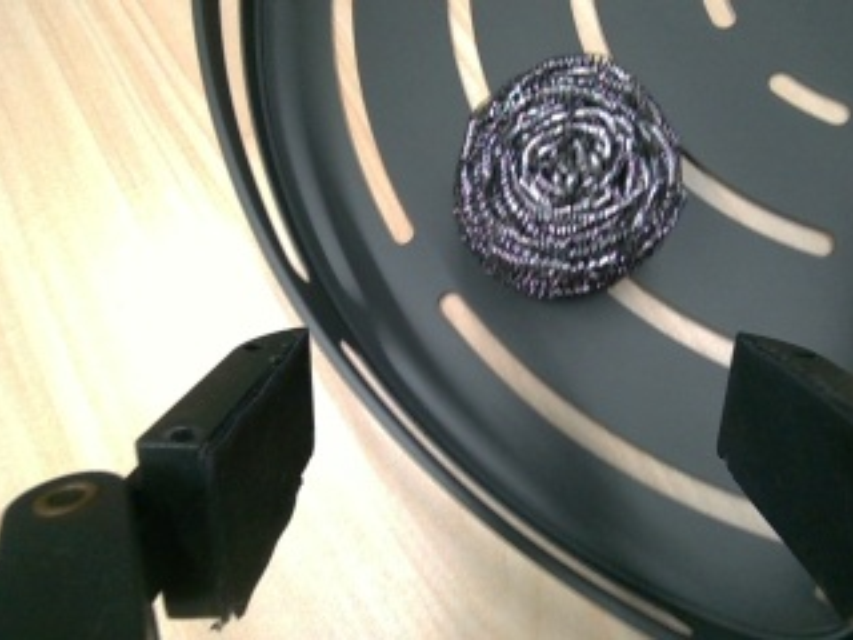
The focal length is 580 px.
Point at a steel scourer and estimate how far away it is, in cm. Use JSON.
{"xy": [569, 172], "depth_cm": 13.6}
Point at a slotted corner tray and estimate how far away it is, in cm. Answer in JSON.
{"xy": [750, 81], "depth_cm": 17.4}
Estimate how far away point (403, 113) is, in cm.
18.7
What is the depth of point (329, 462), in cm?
17.5
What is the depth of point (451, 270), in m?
0.18
